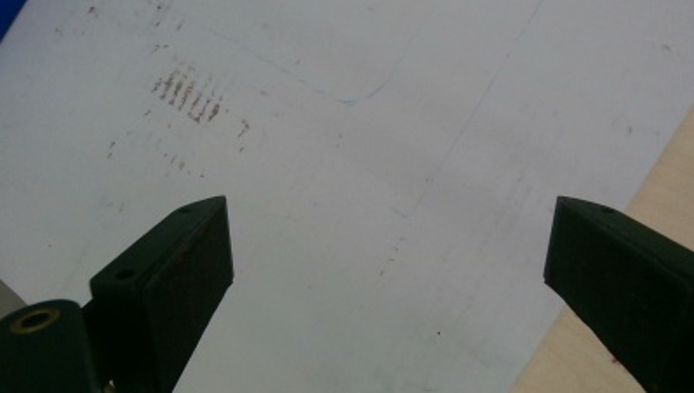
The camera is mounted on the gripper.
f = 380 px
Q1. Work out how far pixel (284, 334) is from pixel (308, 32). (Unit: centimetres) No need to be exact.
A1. 25

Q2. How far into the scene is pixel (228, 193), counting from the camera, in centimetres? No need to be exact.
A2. 32

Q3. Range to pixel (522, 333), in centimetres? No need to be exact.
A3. 26

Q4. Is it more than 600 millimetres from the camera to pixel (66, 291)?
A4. no

